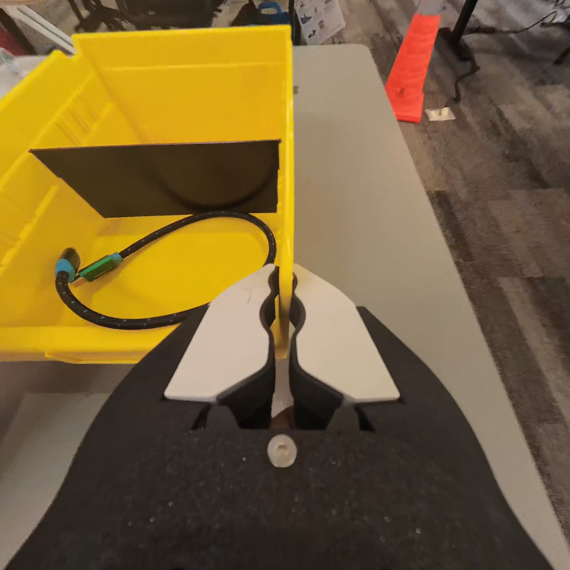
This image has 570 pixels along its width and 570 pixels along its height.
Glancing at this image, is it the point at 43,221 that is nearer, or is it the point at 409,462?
the point at 409,462

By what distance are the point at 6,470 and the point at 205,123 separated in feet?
1.15

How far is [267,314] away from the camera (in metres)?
0.10

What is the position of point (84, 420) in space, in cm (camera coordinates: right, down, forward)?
(-13.9, 9.4, 16.5)

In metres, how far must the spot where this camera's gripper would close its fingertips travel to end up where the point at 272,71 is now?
0.23

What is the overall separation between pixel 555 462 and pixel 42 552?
110.9 cm

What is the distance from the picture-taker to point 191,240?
0.23 m

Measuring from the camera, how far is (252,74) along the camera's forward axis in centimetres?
24.8

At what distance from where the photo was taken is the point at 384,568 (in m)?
0.04

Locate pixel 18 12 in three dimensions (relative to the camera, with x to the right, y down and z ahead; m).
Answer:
(-0.341, -0.350, 0.307)

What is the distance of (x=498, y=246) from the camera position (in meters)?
1.02

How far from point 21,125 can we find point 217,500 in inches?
11.20

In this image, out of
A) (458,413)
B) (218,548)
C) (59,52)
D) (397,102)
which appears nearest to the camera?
(218,548)

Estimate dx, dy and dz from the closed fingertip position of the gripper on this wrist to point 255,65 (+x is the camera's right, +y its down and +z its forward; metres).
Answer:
(-0.029, -0.213, 0.099)

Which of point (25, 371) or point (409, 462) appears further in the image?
point (25, 371)

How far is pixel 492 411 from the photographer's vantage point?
6.26 inches

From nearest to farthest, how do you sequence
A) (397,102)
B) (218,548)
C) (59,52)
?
(218,548), (59,52), (397,102)

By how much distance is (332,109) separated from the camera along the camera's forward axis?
345 millimetres

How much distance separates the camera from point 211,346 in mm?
77

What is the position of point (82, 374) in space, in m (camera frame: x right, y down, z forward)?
(-0.152, 0.067, 0.180)

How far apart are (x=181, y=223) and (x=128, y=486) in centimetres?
22.7

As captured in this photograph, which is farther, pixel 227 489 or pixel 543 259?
pixel 543 259

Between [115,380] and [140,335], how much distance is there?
70 millimetres

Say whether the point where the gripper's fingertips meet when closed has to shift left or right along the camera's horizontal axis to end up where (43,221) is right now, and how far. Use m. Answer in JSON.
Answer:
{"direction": "left", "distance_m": 0.192}

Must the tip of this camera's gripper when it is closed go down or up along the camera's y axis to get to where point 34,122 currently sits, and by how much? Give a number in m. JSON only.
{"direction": "up", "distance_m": 0.120}

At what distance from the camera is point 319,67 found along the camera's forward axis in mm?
409

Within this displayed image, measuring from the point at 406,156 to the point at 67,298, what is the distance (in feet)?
1.17
